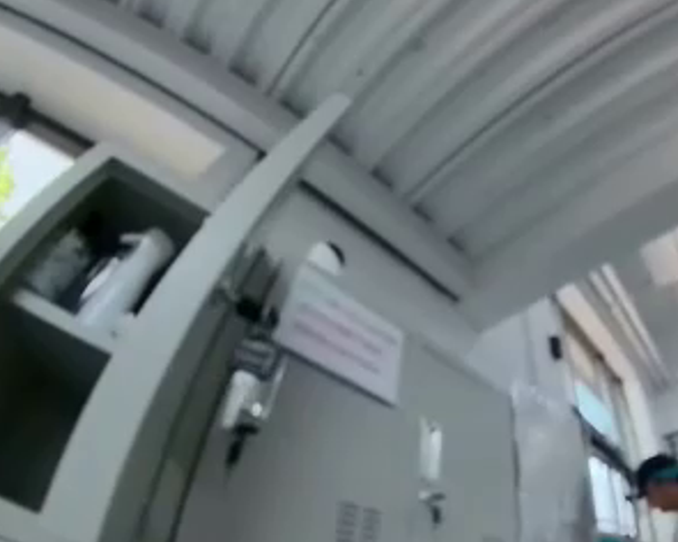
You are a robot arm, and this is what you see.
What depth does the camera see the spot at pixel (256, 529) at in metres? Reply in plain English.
From where the picture was taken, the spot at pixel (256, 529) is about 0.30 meters away.
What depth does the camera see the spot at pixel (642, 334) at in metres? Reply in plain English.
From where the picture was taken, the spot at pixel (642, 334) is about 4.04 meters away.
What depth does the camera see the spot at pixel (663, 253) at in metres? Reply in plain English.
From where the picture was taken, the spot at pixel (663, 253) is about 3.61 meters away.
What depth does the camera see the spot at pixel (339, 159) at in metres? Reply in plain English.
From where the picture was taken, the spot at pixel (339, 159) is about 1.53 meters away.
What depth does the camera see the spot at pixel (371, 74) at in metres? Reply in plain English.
From where the picture was taken, the spot at pixel (371, 74) is about 1.36 meters away.
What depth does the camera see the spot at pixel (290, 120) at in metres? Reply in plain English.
From where the picture was taken, the spot at pixel (290, 120) is about 1.49 meters away.
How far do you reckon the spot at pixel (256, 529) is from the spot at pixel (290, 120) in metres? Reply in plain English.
Between the spot at pixel (256, 529) and the spot at pixel (290, 120), the distance is 1.48 meters.
